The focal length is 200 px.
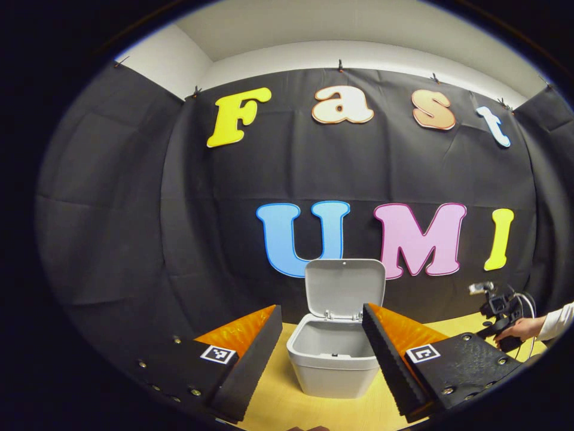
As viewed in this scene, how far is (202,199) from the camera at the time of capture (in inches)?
29.93

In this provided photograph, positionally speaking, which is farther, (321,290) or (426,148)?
(426,148)

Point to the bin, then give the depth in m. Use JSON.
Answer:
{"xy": [330, 359], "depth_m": 0.255}

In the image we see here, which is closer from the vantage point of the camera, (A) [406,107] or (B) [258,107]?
(A) [406,107]

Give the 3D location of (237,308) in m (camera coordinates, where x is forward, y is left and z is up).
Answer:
(0.791, 0.256, -0.490)

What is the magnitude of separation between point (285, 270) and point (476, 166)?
2.957ft

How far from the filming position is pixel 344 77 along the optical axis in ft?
1.990

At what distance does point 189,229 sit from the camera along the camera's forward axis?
2.454 ft

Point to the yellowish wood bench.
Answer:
(297, 407)

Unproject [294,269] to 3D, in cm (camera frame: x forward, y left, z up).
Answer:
(67.6, -2.3, -22.2)

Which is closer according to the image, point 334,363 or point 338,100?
point 334,363

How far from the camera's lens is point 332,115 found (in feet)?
2.053

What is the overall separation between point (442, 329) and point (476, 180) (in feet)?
2.410

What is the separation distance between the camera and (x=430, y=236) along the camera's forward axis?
51.9cm

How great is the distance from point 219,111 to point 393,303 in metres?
1.228

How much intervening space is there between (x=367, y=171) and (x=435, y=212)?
0.294 metres

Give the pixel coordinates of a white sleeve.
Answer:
(562, 314)

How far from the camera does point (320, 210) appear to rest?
638 millimetres

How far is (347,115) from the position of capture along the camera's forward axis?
61.0 centimetres

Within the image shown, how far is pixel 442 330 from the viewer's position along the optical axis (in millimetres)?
461
